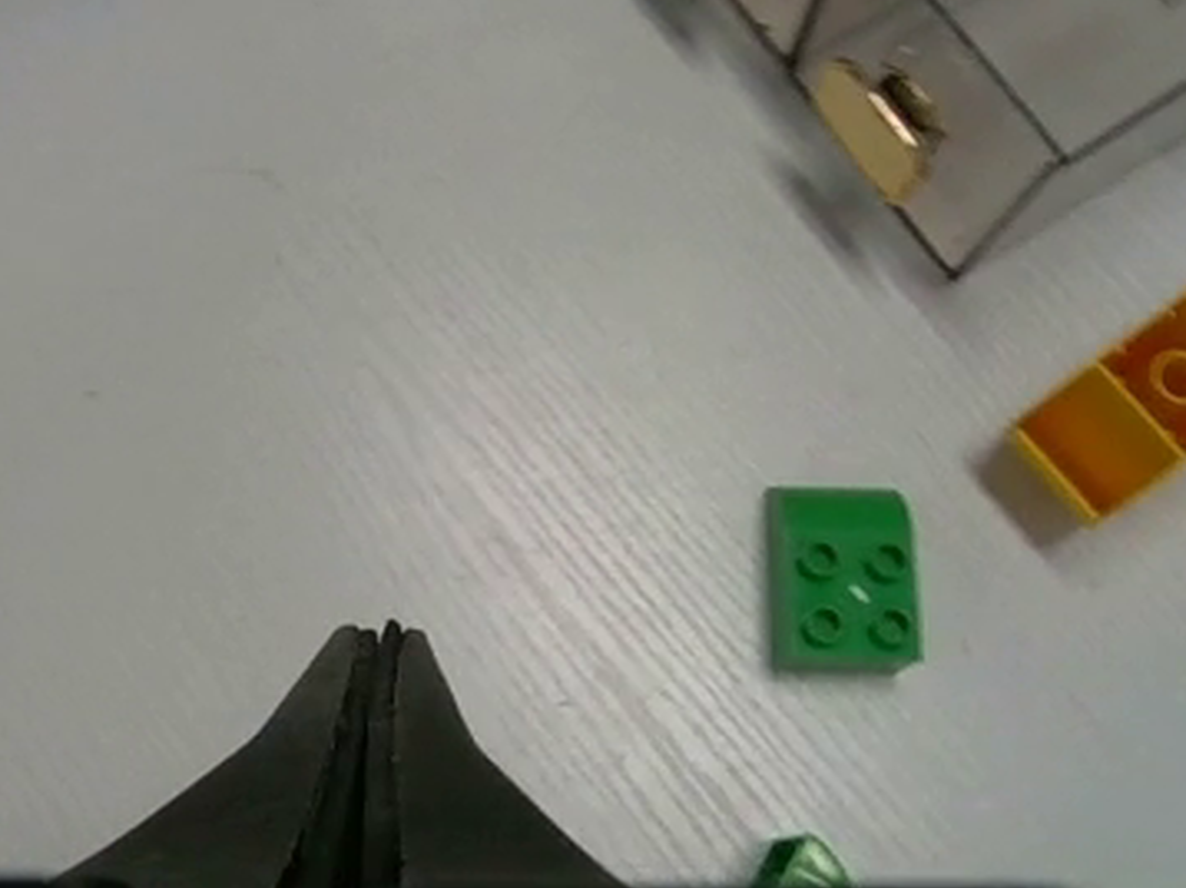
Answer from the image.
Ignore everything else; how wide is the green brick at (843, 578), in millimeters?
34 millimeters
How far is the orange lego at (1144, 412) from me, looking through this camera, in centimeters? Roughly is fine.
30 centimeters
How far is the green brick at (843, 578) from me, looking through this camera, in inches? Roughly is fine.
12 inches
